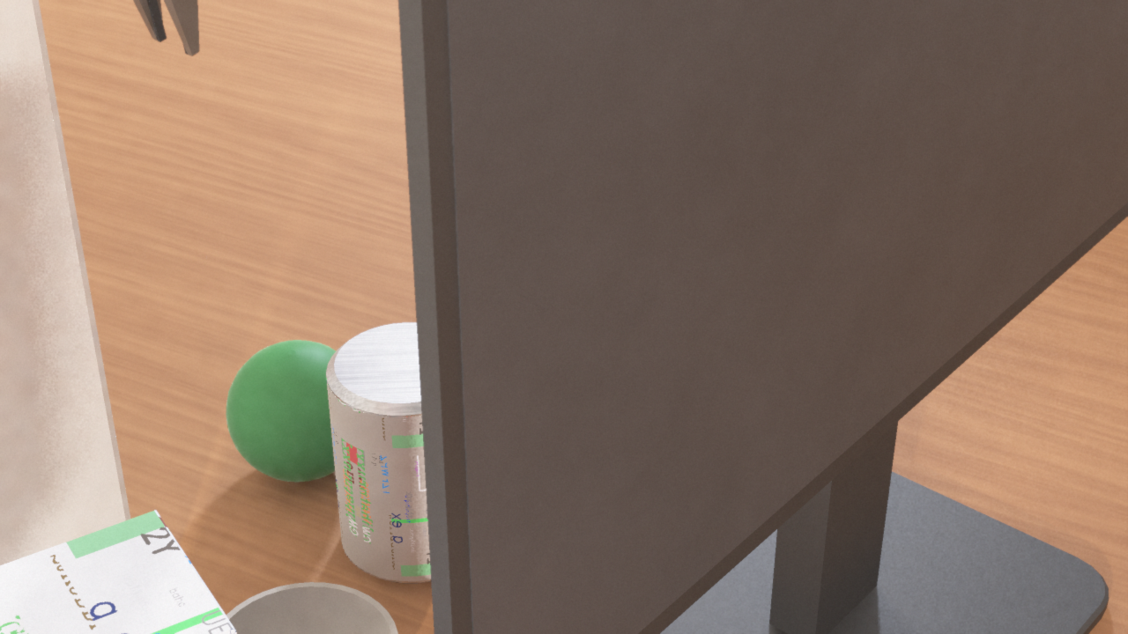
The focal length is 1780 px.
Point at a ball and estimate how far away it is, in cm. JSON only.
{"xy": [284, 411], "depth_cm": 89.0}
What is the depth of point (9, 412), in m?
0.70
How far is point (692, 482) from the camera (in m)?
0.64
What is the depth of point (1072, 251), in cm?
87.3
